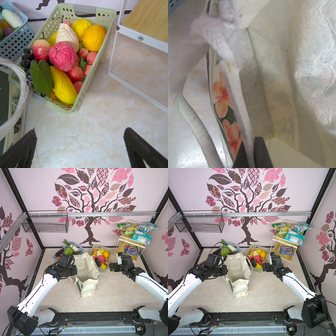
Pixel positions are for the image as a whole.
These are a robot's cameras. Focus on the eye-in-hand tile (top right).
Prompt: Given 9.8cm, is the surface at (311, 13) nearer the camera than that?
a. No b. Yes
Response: a

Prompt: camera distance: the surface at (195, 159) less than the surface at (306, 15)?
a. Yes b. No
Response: b

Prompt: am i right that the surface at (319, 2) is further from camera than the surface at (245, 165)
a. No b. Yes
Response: b

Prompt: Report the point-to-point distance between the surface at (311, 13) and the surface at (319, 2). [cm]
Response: 1.4cm

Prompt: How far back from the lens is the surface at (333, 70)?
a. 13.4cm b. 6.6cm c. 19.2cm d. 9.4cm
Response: c

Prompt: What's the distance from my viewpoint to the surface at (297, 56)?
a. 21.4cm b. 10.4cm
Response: a

